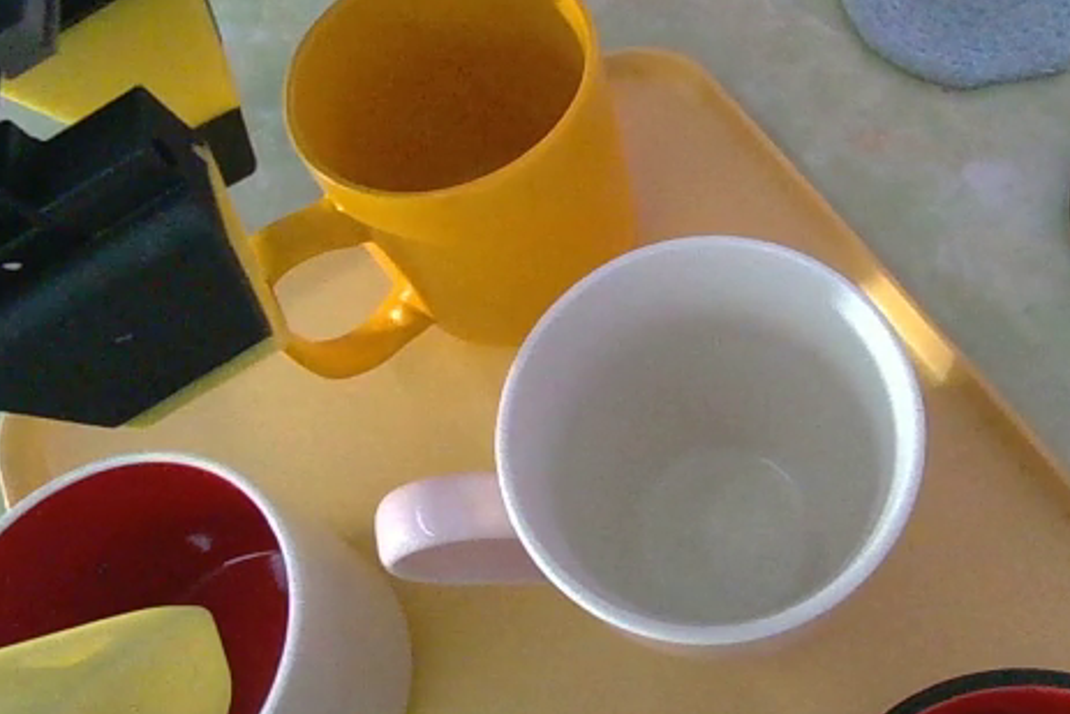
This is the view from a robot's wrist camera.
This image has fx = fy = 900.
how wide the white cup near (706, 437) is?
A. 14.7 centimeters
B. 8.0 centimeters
B.
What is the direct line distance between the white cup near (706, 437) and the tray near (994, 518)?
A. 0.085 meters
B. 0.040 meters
A.
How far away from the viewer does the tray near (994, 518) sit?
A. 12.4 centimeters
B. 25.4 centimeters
B.
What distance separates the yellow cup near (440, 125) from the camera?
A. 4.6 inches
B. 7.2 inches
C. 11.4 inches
C.
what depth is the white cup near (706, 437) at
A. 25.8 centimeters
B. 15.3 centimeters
A.
